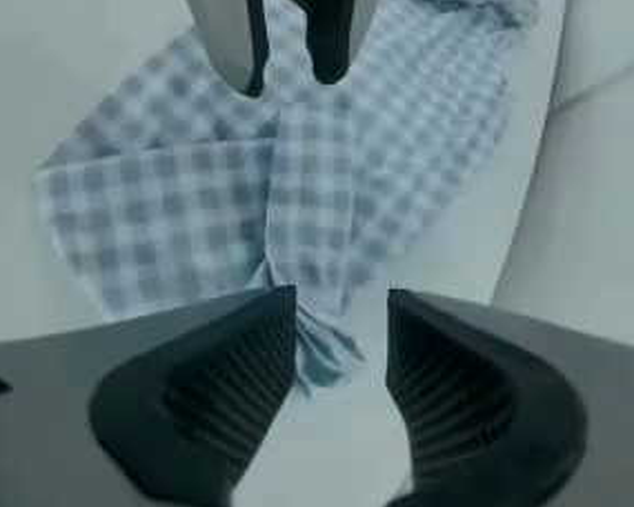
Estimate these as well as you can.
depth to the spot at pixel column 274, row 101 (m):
0.22
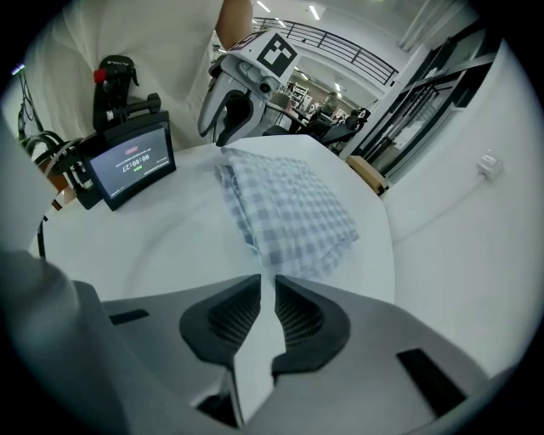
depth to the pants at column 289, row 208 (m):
0.22
